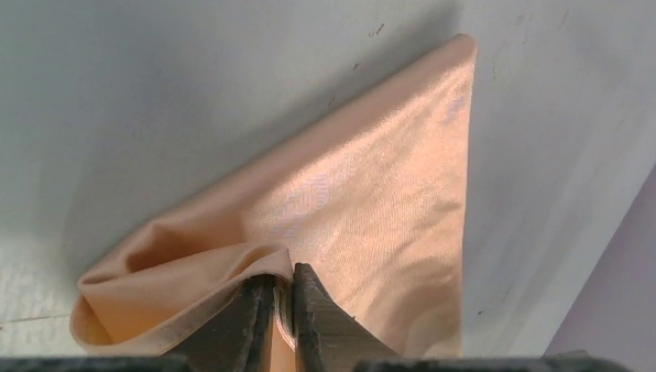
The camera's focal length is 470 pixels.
The surface at (426, 234) sits 25.6 centimetres from the camera.
The distance between the camera and the surface at (354, 310) comes out to 24.8 centimetres.
The surface at (471, 64) has a depth from the camera of 20.4 centimetres.
A string stretched from the surface at (174, 144) to the surface at (354, 310) would measure 14.9 centimetres.
The picture puts the surface at (511, 58) at a depth of 25.7 centimetres.
The distance between the camera and the surface at (210, 340) comes out to 8.2 centimetres.
The surface at (174, 144) appears at a camera distance of 13.6 centimetres.
